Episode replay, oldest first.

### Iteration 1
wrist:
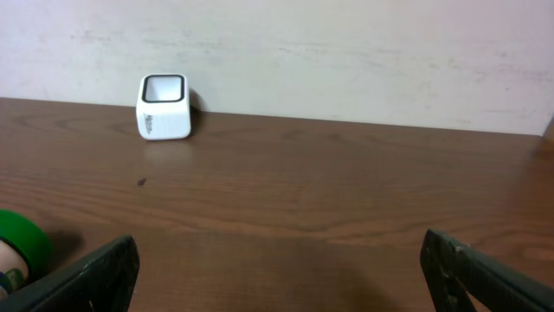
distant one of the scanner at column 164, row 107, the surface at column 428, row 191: the scanner at column 164, row 107
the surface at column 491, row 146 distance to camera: 53.9 centimetres
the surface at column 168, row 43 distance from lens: 55.7 centimetres
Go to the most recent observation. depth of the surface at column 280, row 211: 35.6 centimetres

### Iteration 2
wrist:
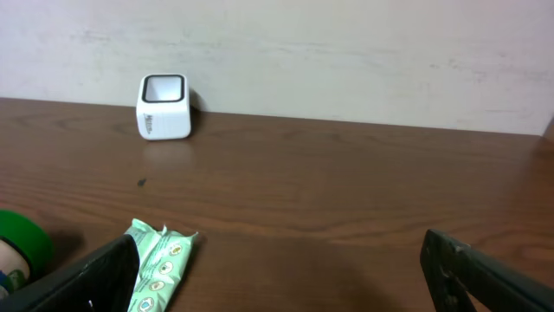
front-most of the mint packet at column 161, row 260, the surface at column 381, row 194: the mint packet at column 161, row 260
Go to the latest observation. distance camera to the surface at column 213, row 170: 42.9 centimetres
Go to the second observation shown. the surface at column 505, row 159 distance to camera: 49.9 centimetres

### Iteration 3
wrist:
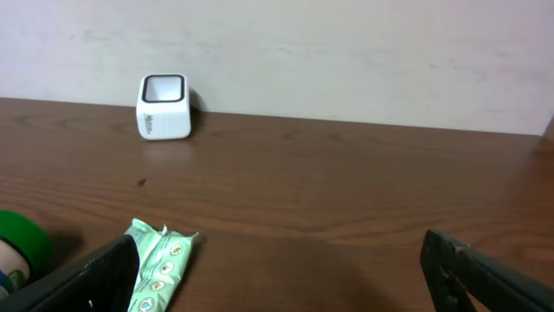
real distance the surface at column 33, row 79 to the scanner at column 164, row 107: 38.7 centimetres
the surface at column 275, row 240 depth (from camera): 31.5 centimetres
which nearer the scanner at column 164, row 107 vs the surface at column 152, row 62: the scanner at column 164, row 107
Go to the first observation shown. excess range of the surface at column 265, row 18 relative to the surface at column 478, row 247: 20.5 centimetres

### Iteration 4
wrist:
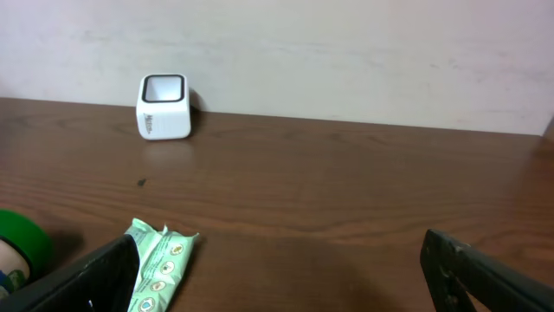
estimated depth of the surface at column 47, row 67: 60.1 centimetres
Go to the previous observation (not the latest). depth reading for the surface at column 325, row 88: 58.2 centimetres
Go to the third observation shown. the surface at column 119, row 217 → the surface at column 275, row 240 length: 18.9 centimetres
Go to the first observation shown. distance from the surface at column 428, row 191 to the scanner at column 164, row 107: 43.7 centimetres
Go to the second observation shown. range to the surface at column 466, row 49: 52.3 centimetres
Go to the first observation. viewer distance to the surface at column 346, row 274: 28.1 centimetres
